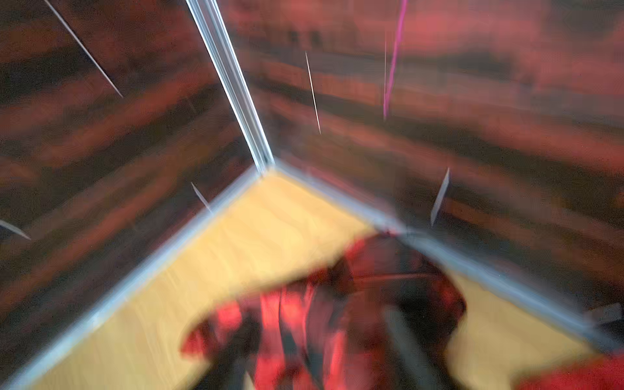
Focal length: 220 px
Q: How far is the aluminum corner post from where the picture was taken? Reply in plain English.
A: Depth: 39.1 cm.
